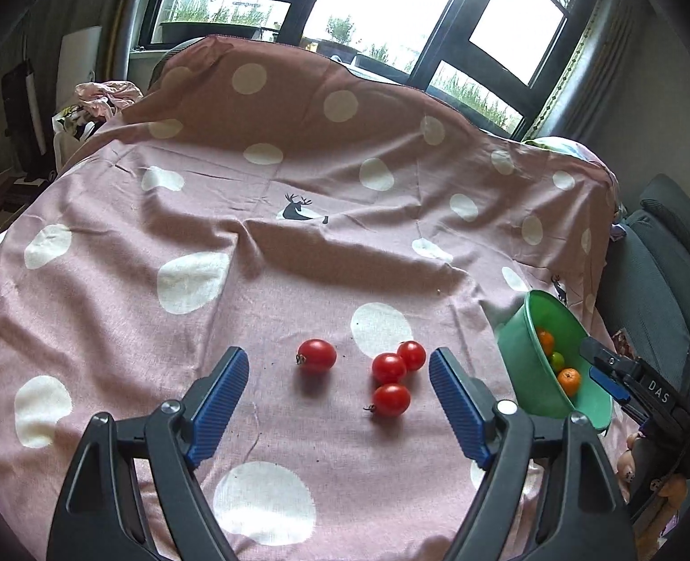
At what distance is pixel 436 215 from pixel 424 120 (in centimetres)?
22.1

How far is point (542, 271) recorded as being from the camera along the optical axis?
0.513 meters

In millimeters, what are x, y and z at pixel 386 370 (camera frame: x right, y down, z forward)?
(34, 72, 214)

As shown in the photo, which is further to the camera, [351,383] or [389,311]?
[389,311]

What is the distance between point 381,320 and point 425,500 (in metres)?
0.178

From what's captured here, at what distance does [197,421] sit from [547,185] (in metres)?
0.786

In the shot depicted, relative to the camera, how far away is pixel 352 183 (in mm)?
431

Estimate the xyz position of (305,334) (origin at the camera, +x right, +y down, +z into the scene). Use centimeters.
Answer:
(-3.4, 4.7, 23.7)

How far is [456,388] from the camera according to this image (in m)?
0.085

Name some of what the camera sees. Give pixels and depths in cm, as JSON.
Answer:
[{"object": "pink cloth", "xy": [206, 218], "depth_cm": 23.3}]

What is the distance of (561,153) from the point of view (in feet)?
1.715

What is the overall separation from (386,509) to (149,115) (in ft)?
2.093

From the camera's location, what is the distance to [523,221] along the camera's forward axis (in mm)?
532

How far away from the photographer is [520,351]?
0.233 m

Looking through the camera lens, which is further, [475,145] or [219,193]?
[475,145]

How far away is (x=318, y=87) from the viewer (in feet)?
1.409

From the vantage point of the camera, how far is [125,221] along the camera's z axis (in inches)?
8.93

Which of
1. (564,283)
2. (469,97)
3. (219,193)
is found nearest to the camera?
(219,193)
